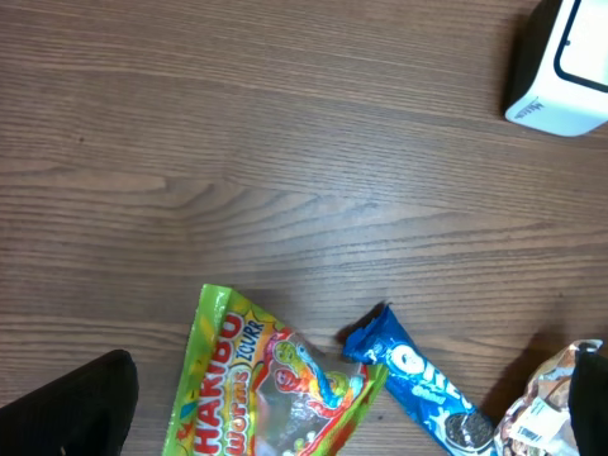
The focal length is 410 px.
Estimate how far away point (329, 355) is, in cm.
37.0
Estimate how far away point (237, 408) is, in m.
0.324
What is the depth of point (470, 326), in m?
0.397
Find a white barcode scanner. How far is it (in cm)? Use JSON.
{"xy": [587, 36], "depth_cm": 34.5}
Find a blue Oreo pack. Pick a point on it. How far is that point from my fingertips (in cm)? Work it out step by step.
Where the fingertips would meet: at (343, 375), depth ≈ 9.5 cm
Blue Oreo pack: at (437, 405), depth ≈ 35.0 cm
Ahead = object depth - fingertip depth = 35.0 - 9.5 = 25.5 cm
Right of the fingertips ≈ 7.7 cm
Down from the fingertips ≈ 11.7 cm
Straight-line distance = √(ahead² + right² + down²) = √(25.5² + 7.7² + 11.7²) = 29.1 cm
